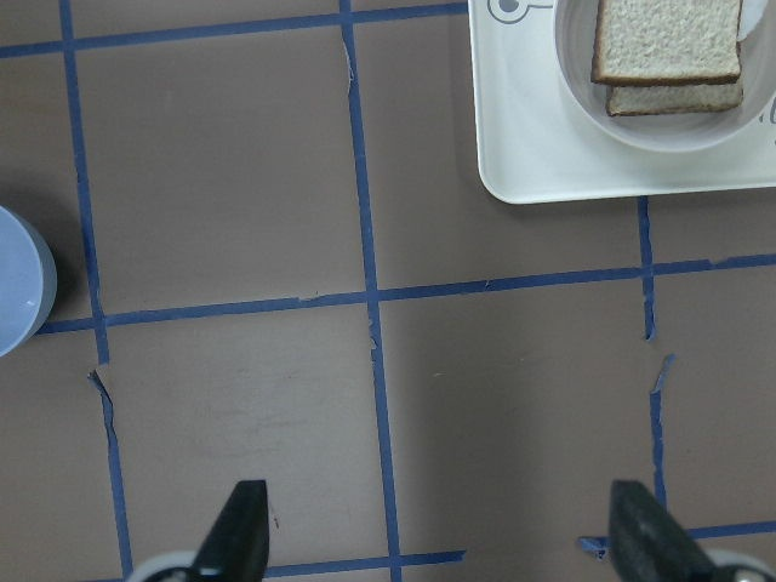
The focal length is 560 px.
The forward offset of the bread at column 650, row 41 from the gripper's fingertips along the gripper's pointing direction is 31.0cm.
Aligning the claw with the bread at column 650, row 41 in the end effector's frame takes 18.9cm to the right and 22.2cm up.
